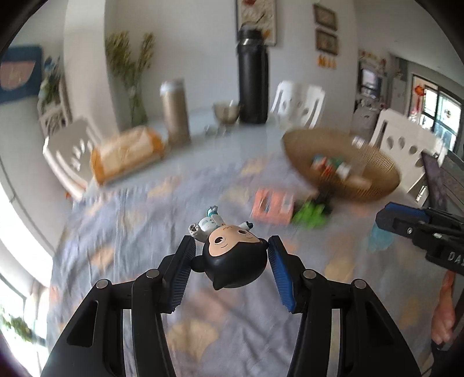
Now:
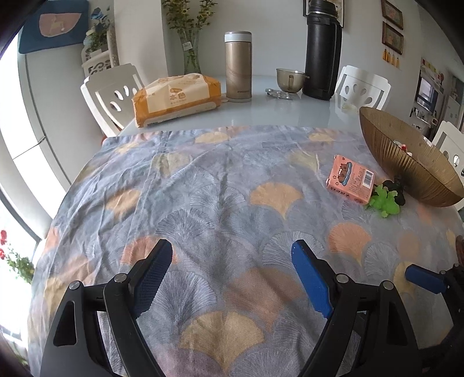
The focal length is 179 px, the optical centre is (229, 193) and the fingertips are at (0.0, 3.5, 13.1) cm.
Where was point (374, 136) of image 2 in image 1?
[296, 161]
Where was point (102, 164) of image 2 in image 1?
[77, 225]
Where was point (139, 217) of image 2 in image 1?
[118, 267]
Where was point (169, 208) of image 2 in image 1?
[138, 257]
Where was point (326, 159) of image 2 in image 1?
[255, 190]
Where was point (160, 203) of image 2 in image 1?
[130, 254]
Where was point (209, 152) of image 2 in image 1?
[159, 205]
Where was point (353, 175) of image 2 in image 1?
[273, 203]
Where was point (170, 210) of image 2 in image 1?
[138, 258]
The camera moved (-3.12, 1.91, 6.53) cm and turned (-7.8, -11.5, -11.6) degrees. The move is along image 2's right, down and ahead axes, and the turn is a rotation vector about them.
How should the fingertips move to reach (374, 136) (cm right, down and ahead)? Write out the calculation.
In image 1: (296, 161)
Lens distortion: too large to triangulate
Depth ≈ 18.0 cm
Right of the camera ≈ 20.3 cm
Down from the camera ≈ -8.0 cm
From the fingertips = (right, down, depth) − fingertips = (20.3, -8.0, 18.0) − (0.0, 3.5, 13.1) = (20.3, -11.5, 4.9) cm
Would closing now pinch that exact spot? no
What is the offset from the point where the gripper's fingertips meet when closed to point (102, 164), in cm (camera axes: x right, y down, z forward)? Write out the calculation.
In image 1: (77, 225)
Lens distortion: too large to triangulate
Depth ≈ 24.0 cm
Right of the camera ≈ -21.2 cm
Down from the camera ≈ -4.9 cm
From the fingertips = (right, down, depth) − fingertips = (-21.2, -4.9, 24.0) − (0.0, 3.5, 13.1) = (-21.2, -8.4, 10.9) cm
Would closing now pinch that exact spot? no
